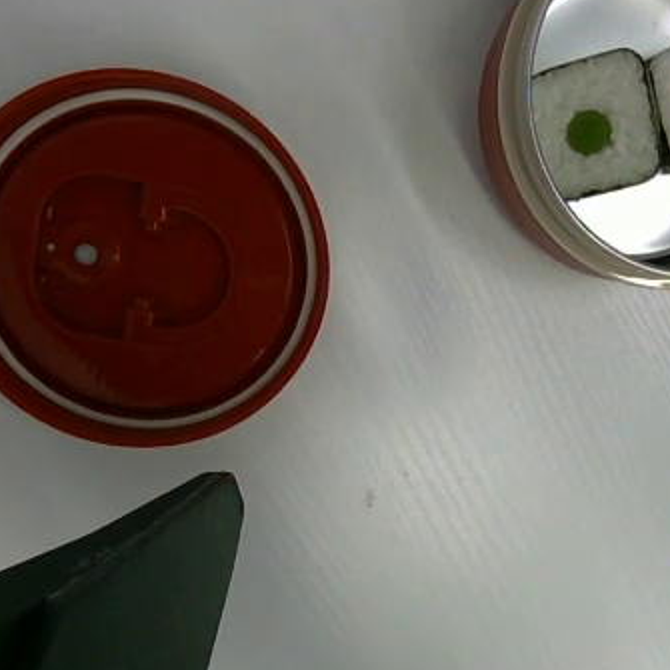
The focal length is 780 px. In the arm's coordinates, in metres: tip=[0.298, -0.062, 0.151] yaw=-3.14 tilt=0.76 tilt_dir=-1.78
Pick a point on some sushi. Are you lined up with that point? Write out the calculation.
Sushi: pixel (591, 105)
Where the gripper would land if lowered vertically: (388, 396)
Offset right in the image ≈ 0.060 m
Offset up in the image ≈ 0.095 m
Image right, in the arm's axes = (cos(yaw), sin(yaw)) = (cos(-3.14), sin(-3.14)) = (-1.000, -0.002)
Image up, in the arm's axes = (-sin(yaw), cos(yaw)) = (0.002, -1.000)
Move = offset right × image right + offset up × image up = 0.060 × (-1.000, -0.002) + 0.095 × (0.002, -1.000) = (-0.060, -0.095) m
New position = tip + move = (0.298, -0.062) + (-0.060, -0.095) = (0.238, -0.157) m
Length of the move = √((-0.060)² + (-0.095)²) = 0.112 m
Lined up (within 0.02 m)? 0.112 ≥ 0.02, so no
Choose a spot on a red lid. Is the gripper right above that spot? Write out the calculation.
Red lid: pixel (133, 271)
Where the gripper would land if lowered vertically: (388, 396)
Offset right in the image ≈ -0.083 m
Offset up in the image ≈ 0.045 m
Image right, in the arm's axes = (cos(yaw), sin(yaw)) = (cos(-3.14), sin(-3.14)) = (-1.000, -0.002)
Image up, in the arm's axes = (-sin(yaw), cos(yaw)) = (0.002, -1.000)
Move = offset right × image right + offset up × image up = -0.083 × (-1.000, -0.002) + 0.045 × (0.002, -1.000) = (0.083, -0.045) m
New position = tip + move = (0.298, -0.062) + (0.083, -0.045) = (0.381, -0.107) m
Length of the move = √(0.083² + (-0.045)²) = 0.094 m
Lined up (within 0.02 m)? 0.094 ≥ 0.02, so no
